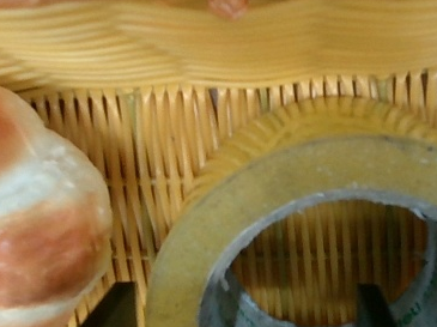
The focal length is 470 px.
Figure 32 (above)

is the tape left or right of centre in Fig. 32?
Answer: Right.
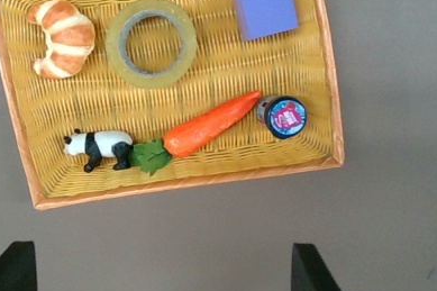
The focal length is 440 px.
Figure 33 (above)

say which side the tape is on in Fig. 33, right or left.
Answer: Left.
